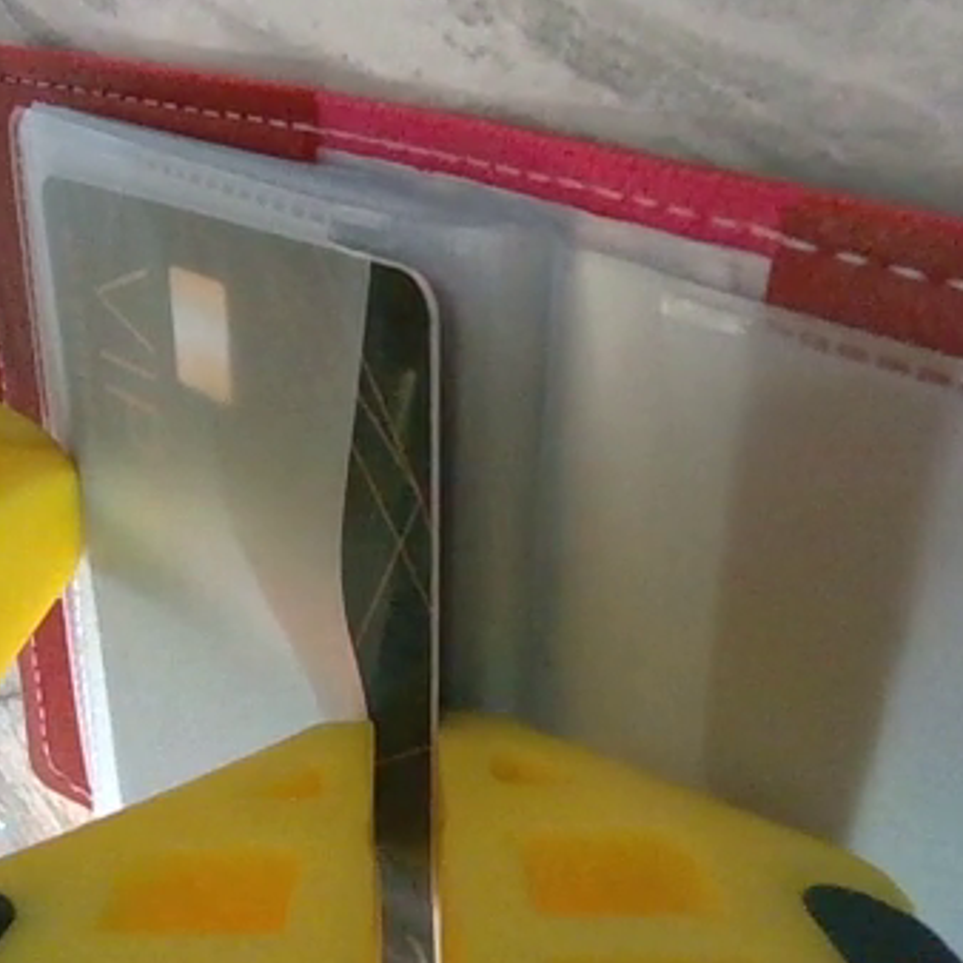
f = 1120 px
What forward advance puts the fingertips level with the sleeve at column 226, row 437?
2 cm more.
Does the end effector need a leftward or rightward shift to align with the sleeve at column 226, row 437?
Left, no doubt.
